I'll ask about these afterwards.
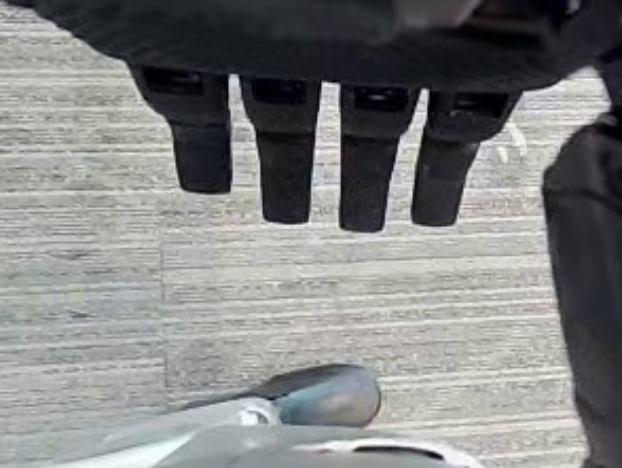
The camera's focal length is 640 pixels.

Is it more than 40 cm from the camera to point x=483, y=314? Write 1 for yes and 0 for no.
1
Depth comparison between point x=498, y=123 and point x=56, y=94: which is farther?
point x=56, y=94
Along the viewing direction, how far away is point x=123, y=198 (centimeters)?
68.3 cm
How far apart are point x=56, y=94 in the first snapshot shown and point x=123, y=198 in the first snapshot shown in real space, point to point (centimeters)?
12.8 cm
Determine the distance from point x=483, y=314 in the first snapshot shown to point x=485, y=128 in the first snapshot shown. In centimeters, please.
53.1 cm
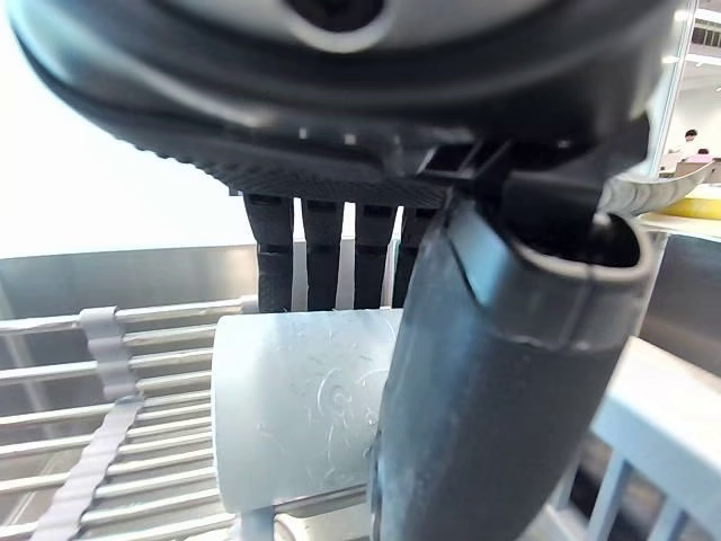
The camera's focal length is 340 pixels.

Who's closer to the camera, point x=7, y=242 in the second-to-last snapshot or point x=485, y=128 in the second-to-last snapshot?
point x=485, y=128 in the second-to-last snapshot
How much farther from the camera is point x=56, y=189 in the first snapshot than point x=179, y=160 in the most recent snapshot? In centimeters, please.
62.1 cm
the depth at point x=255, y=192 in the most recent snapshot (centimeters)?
8.3 cm
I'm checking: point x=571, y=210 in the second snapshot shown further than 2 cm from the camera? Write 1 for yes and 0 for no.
1
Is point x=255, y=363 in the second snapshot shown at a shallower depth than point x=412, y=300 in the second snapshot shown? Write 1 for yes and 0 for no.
0
